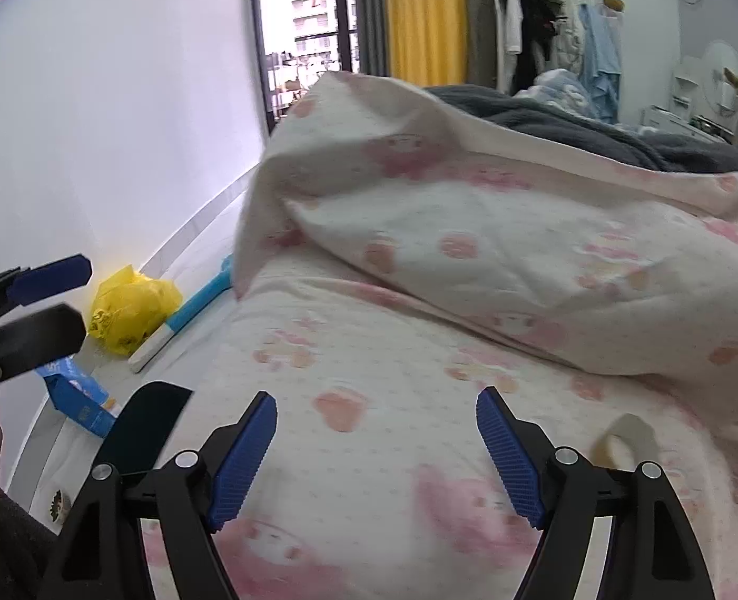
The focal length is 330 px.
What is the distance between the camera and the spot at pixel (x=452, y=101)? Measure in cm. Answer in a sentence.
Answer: From where the picture was taken, the spot at pixel (x=452, y=101) is about 26.7 cm away.
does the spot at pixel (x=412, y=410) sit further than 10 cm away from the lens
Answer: Yes
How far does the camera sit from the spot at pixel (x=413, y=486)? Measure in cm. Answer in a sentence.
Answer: From the viewpoint of this photo, the spot at pixel (x=413, y=486) is 14.3 cm away.
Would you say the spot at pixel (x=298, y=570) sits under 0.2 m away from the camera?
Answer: Yes
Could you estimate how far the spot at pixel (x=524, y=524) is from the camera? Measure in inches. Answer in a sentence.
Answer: From where the picture was taken, the spot at pixel (x=524, y=524) is about 4.7 in away.
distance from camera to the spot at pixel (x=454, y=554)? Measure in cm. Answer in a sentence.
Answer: The spot at pixel (x=454, y=554) appears at a camera distance of 11.2 cm.
